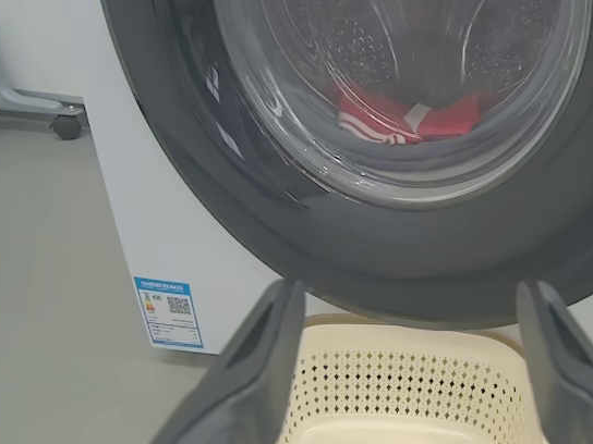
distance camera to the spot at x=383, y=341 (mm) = 572
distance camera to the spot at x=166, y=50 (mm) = 470
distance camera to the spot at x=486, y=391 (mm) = 554
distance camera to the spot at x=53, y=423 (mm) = 652
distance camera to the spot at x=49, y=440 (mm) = 634
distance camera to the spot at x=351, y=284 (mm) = 455
